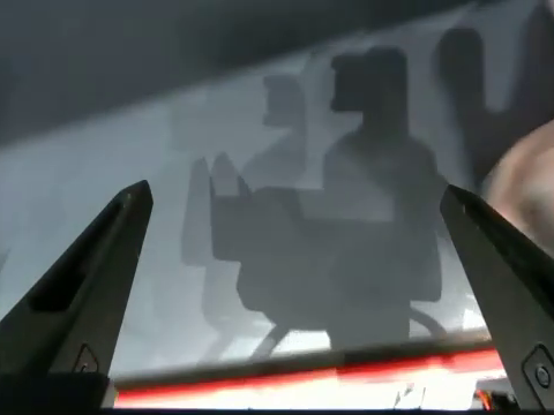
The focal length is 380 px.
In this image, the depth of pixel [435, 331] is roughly six inches.
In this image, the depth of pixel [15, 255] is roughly eight inches.
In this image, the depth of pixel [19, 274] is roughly eight inches.
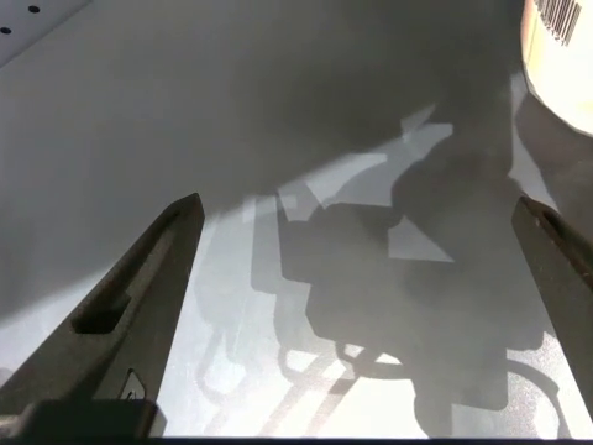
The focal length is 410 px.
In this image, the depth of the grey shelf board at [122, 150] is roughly nine inches.
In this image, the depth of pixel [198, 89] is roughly eight inches.
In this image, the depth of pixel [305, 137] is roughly seven inches.
